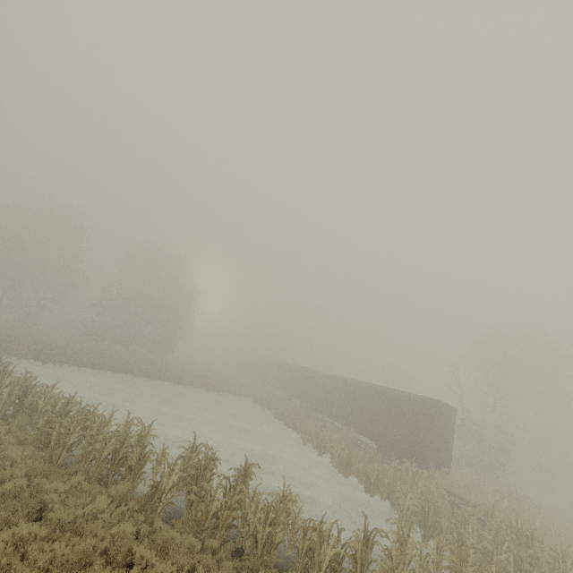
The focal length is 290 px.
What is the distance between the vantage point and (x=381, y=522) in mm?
12805

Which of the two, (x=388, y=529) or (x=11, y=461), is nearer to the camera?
(x=11, y=461)

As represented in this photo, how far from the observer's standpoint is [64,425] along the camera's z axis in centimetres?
1002

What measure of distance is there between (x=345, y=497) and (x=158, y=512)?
999 centimetres

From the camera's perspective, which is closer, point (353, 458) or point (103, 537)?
point (103, 537)

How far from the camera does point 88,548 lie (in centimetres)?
602

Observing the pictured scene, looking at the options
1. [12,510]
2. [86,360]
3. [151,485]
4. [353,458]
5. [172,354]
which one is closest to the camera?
[12,510]

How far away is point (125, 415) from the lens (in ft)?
60.0

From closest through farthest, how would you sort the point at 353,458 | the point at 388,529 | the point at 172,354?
the point at 388,529 < the point at 353,458 < the point at 172,354

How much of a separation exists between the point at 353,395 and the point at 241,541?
17.3 m

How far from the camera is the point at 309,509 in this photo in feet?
39.9

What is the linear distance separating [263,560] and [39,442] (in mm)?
9188

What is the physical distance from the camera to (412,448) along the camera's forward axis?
17.5m

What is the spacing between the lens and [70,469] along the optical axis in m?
9.36

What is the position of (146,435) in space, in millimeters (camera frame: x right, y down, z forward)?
(-5613, 5971, 11477)

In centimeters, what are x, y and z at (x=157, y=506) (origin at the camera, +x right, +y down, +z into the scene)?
(-380, 645, 841)

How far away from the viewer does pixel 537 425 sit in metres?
31.9

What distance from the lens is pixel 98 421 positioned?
1145 centimetres

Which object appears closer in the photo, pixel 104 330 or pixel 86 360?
pixel 86 360

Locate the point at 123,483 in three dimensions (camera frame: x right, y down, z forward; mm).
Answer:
(-5195, 6277, 9109)
